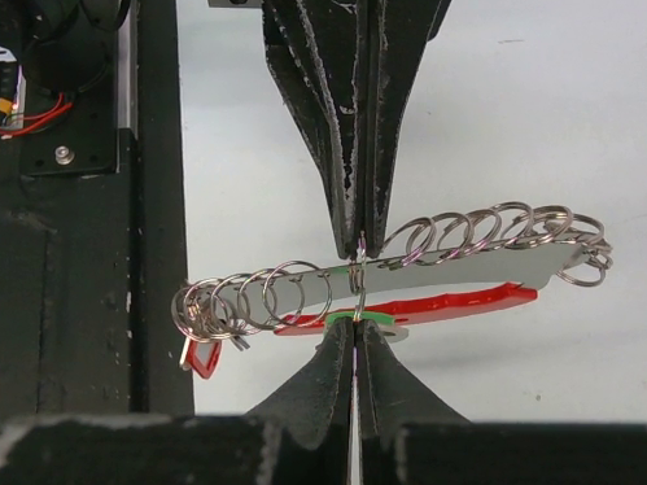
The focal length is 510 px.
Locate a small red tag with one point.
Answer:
(201, 361)

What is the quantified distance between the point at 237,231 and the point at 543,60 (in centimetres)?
33.7

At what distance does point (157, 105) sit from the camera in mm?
458

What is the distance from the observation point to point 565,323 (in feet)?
1.25

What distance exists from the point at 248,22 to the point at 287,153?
149 mm

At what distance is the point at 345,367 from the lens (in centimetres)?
10.2

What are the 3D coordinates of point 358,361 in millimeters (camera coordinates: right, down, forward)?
(8, 26, 108)

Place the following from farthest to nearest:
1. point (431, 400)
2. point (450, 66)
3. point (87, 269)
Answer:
point (450, 66) > point (87, 269) > point (431, 400)

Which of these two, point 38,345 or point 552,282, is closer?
point 38,345

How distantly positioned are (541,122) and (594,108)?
0.06 metres

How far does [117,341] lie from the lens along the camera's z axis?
1.203ft

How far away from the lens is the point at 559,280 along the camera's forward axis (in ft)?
1.30

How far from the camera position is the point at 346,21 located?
128 millimetres

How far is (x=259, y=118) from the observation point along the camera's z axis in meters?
0.45

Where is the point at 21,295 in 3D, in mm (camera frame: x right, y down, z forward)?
(-217, 38, 377)

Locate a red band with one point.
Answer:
(471, 302)

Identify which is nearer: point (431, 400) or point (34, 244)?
point (431, 400)

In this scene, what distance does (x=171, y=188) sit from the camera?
0.43 meters

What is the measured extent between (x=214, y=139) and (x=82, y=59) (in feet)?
0.38
